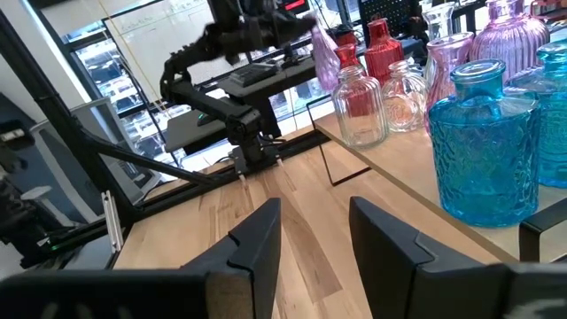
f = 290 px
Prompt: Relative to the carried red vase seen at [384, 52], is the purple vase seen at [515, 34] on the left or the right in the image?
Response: Right.

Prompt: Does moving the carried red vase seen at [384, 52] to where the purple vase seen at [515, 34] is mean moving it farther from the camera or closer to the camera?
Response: Closer.

